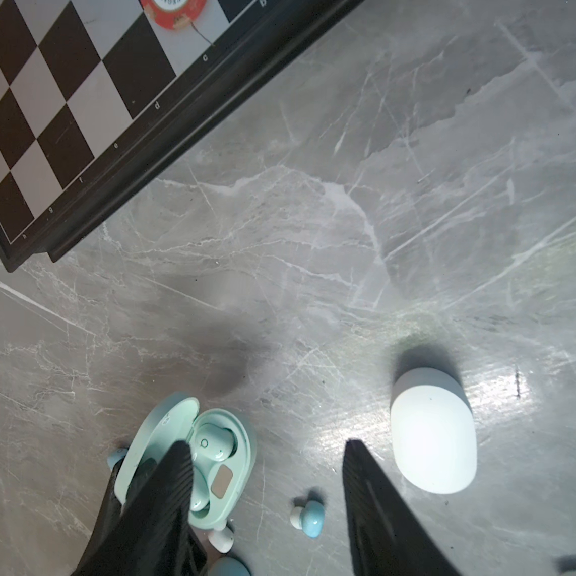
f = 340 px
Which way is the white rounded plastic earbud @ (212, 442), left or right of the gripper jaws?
Left.

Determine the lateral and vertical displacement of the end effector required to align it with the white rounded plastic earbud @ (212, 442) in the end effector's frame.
Left: 2.8 cm; down: 7.4 cm.

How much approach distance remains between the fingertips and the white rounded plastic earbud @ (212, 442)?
6.0 cm.

